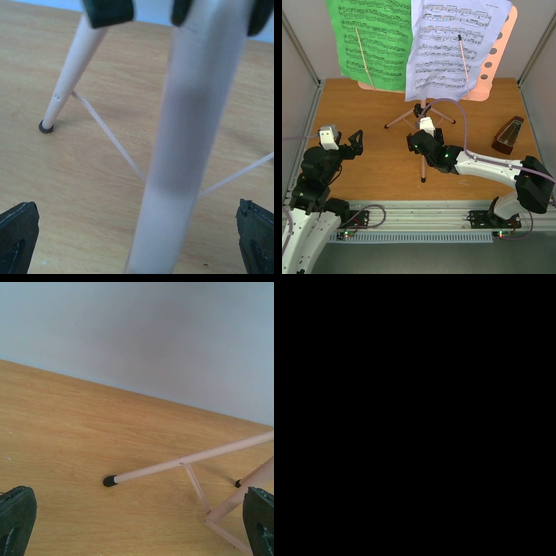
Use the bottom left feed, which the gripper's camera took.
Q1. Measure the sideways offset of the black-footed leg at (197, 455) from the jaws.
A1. My estimate is 8.5 centimetres to the right.

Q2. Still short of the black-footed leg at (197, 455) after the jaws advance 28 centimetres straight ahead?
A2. No

